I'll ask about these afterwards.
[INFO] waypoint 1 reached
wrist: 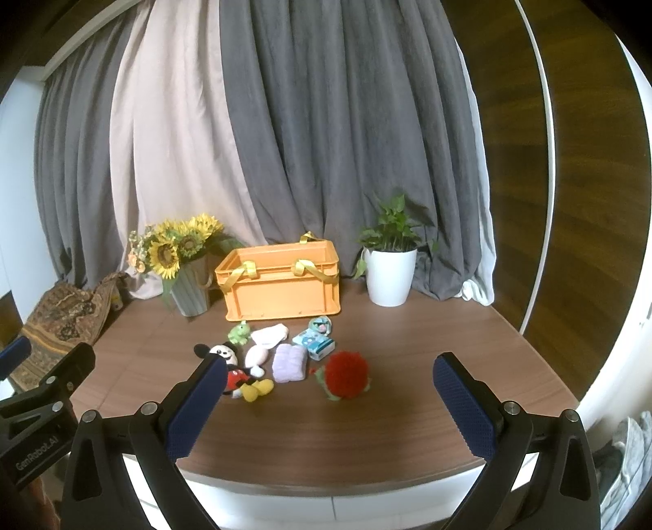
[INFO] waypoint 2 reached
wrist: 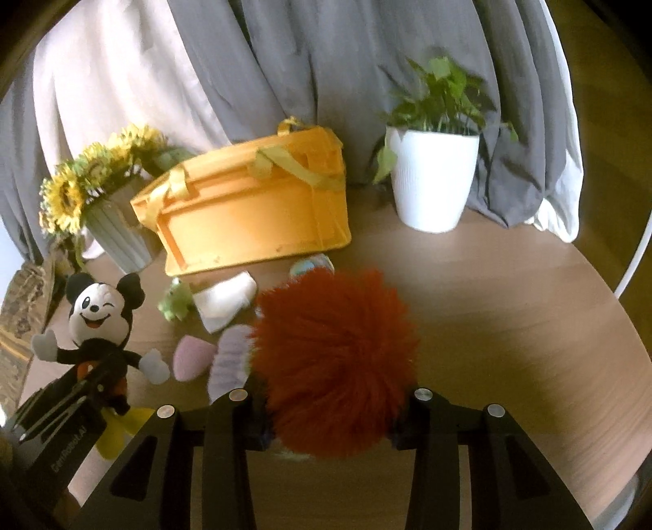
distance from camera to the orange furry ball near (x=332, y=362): 3.1 in
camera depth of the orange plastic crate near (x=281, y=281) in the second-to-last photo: 22.3 in
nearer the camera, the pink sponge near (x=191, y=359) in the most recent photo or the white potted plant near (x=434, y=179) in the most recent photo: the pink sponge
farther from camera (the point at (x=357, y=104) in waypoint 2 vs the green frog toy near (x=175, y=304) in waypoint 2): the point at (x=357, y=104) in waypoint 2
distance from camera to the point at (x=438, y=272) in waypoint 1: 26.1 in
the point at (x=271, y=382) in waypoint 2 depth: 3.2 in
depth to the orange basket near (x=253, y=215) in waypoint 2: 11.7 in
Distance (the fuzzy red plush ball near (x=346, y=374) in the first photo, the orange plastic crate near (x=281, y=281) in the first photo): 10.9 in
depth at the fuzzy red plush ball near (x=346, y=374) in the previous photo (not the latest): 14.6 in
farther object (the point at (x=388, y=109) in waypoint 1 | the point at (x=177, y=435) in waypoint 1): the point at (x=388, y=109) in waypoint 1
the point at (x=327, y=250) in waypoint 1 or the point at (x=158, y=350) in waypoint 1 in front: the point at (x=158, y=350) in waypoint 1
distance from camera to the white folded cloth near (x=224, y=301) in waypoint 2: 11.0 in
